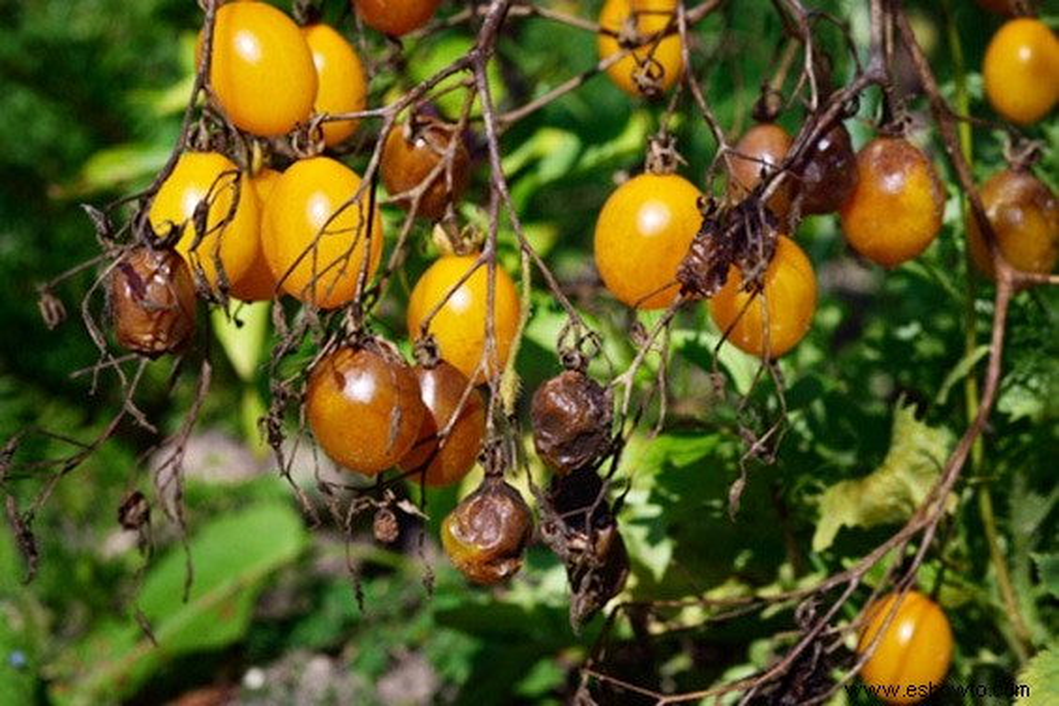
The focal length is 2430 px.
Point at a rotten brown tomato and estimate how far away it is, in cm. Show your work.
Location: (489, 532)
Endpoints: (474, 581), (502, 475)
Apparent span = sqrt((502 - 474)^2 + (581 - 475)^2) = 110 px
Real span ≈ 2.5 cm
Distance = focal length * real span / apparent span = 2430 * 2.5 / 110 = 55.2 cm
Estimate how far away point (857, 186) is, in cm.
62.3
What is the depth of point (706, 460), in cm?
72.0
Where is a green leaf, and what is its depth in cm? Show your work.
Location: (887, 481)
Endpoints: (813, 549), (943, 429)
Apparent span = sqrt((943 - 813)^2 + (549 - 429)^2) = 177 px
Real span ≈ 5.1 cm
Distance = focal length * real span / apparent span = 2430 * 5.1 / 177 = 70.0 cm
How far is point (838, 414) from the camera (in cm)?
78.2
